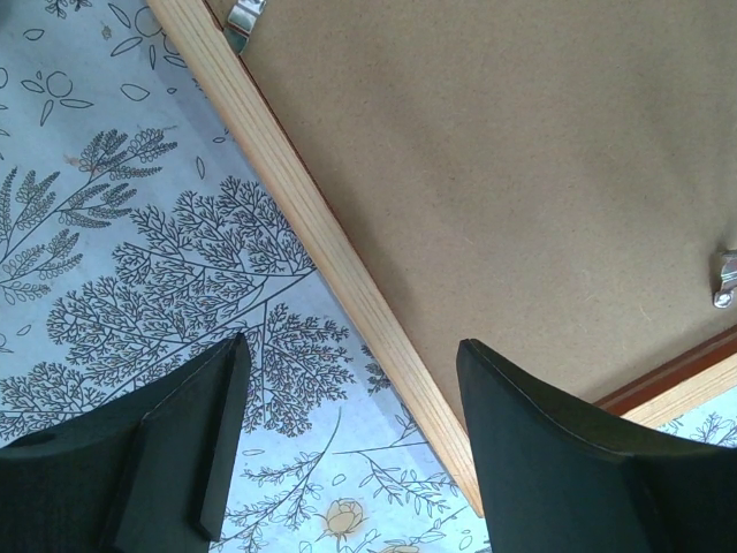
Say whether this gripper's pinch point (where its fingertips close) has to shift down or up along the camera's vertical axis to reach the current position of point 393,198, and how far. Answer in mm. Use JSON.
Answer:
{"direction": "up", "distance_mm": 47}

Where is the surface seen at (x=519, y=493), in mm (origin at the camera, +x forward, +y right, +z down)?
(93, 29, 41)

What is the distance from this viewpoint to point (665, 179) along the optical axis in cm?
18.1

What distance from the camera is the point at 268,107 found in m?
0.161

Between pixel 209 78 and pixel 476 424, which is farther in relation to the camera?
pixel 209 78

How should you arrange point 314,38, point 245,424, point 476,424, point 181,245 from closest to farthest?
point 476,424, point 314,38, point 181,245, point 245,424

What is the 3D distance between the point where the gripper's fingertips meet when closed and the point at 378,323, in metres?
0.031

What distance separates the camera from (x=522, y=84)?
0.167m

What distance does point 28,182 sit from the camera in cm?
16.8

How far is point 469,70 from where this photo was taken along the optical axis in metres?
0.164

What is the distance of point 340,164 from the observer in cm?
16.8

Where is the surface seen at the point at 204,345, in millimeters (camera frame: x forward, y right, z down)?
(190, -64, 27)

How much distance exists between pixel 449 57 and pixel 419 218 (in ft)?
0.176

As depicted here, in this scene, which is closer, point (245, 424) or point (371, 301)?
point (371, 301)

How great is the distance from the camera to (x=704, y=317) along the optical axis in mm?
198

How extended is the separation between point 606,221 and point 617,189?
0.012 meters

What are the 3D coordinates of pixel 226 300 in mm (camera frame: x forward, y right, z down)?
(186, -54, 9)

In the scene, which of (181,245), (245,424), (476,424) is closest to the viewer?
(476,424)

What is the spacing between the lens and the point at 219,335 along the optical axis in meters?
0.190

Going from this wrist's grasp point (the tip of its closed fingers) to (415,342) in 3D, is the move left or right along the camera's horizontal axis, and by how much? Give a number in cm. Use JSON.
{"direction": "right", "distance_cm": 2.2}

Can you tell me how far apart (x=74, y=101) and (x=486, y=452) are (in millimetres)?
167

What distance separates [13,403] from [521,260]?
0.203 m

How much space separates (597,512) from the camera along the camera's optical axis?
64 millimetres

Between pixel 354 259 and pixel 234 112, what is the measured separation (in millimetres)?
62

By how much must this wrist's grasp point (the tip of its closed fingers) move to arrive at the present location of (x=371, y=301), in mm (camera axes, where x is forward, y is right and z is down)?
(27, 6, -12)

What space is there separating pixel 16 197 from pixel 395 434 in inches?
6.64

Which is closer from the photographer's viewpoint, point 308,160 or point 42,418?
point 308,160
